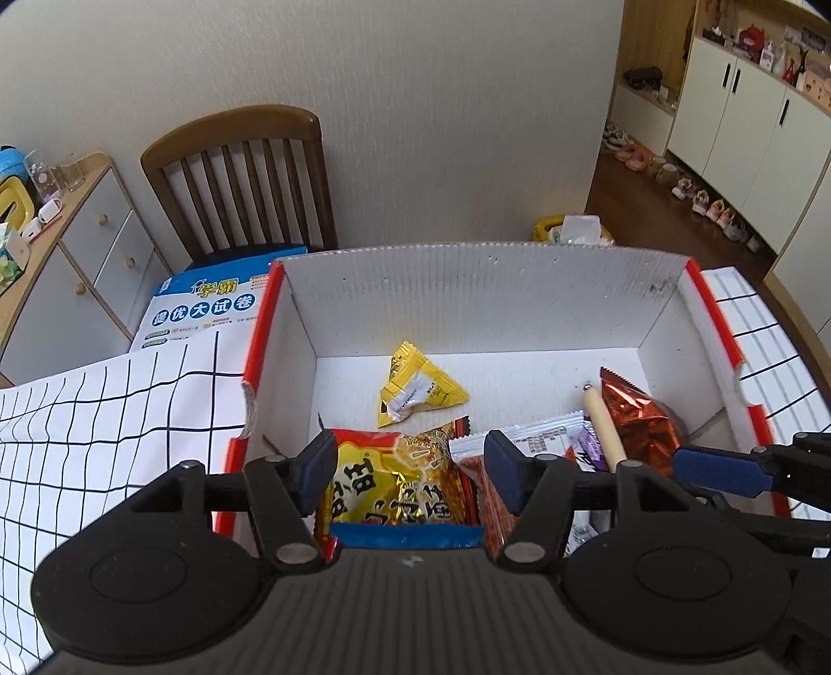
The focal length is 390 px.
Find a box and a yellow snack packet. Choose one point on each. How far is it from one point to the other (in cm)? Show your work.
Box: at (523, 324), depth ≈ 27.5 cm
Yellow snack packet: at (419, 385), depth ≈ 25.6 cm
Gap across the image ≈ 8.7 cm
Depth gap = 27.5 − 25.6 = 1.9 cm
Straight-line distance = √(gap across the image² + depth gap²) = √(8.7² + 1.9²) = 8.9 cm
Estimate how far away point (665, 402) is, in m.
0.252
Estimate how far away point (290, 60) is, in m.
0.625
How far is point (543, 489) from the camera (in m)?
0.081
